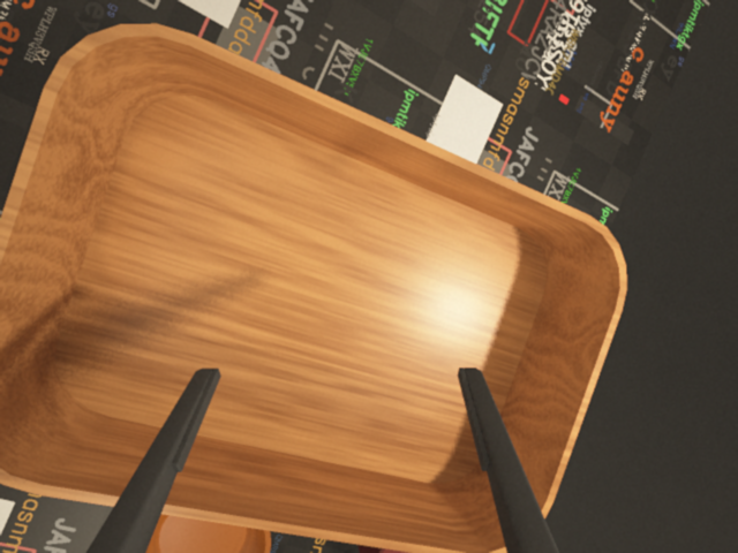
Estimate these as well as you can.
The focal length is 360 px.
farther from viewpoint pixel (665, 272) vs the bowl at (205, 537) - pixel (665, 272)
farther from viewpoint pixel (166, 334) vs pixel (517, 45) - pixel (517, 45)
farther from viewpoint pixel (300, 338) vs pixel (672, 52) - pixel (672, 52)
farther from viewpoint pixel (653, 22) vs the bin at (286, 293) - pixel (653, 22)
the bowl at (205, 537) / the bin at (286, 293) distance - 15.4 cm
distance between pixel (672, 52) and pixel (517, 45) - 12.6 cm
